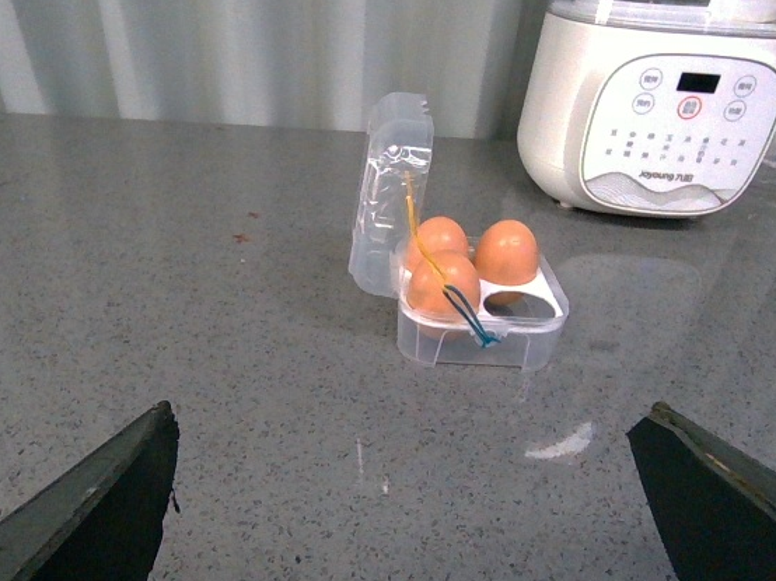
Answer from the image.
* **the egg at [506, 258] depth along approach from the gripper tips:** 238 mm
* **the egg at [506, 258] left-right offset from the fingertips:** right: 86 mm
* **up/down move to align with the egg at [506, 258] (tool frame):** down: 79 mm
